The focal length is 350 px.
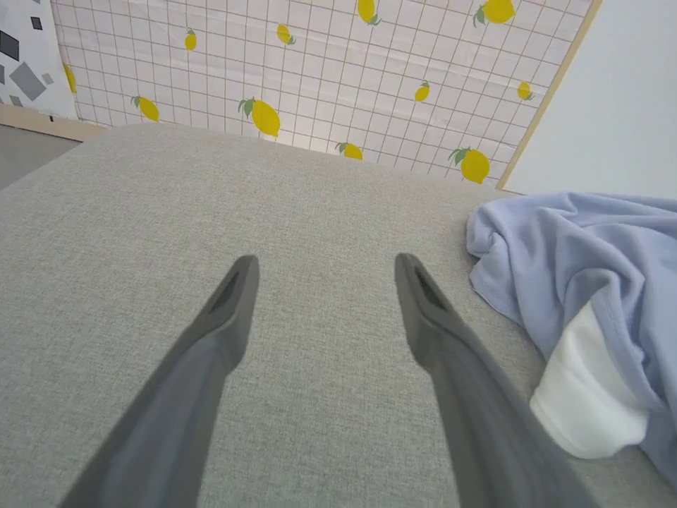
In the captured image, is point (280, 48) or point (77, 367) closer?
point (77, 367)

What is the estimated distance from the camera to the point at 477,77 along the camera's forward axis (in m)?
0.824

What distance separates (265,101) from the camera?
89.2 cm

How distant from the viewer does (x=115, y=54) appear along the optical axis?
833 millimetres

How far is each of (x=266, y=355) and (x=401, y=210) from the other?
0.216 m

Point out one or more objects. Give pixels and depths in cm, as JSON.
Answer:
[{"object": "garment", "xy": [639, 282], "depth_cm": 21.4}, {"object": "lemon-patterned panel", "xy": [314, 70], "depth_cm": 83.5}]

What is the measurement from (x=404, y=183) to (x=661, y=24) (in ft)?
3.281

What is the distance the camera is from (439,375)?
0.077m

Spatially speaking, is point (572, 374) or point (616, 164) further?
point (616, 164)

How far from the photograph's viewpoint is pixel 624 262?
218 mm

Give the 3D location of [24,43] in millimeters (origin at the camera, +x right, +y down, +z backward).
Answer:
(-861, -578, -822)

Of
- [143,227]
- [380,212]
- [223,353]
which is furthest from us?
[380,212]

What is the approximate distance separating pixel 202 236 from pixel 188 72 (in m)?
0.798

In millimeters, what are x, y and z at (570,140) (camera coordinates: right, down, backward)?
(713, -349, -1073)

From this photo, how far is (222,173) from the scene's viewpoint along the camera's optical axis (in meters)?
0.351

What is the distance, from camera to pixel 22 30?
2.626ft

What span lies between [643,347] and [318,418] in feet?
0.626

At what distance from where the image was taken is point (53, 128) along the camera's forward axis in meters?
0.982
